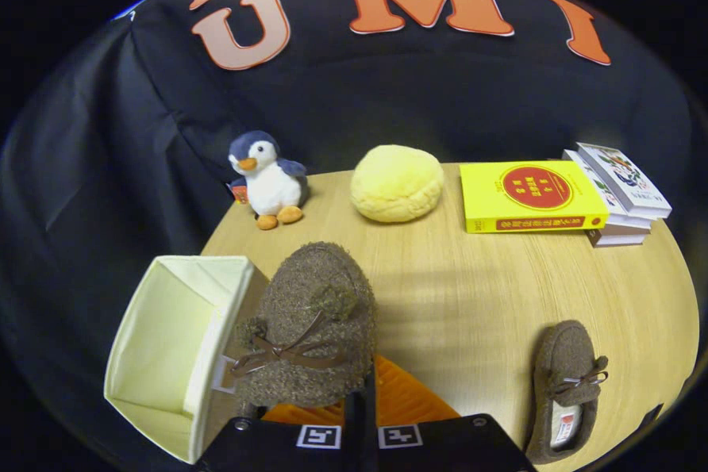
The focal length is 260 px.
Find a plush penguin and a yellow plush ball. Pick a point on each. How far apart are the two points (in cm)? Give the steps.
Plush penguin: pixel (275, 175), depth ≈ 48.2 cm
Yellow plush ball: pixel (398, 178), depth ≈ 39.3 cm
Offset in the image plane ≈ 23.5 cm
Depth offset = 48.2 - 39.3 = 8.9 cm
Distance = √(offset in the image plane² + depth offset²) = √(23.5² + 8.9²) = 25.1 cm
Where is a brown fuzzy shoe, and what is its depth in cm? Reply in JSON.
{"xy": [556, 380], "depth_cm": 18.3}
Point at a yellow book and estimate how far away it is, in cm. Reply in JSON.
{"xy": [525, 195], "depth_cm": 37.4}
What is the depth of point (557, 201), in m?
0.339
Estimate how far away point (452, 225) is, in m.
0.429
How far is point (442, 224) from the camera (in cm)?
43.6
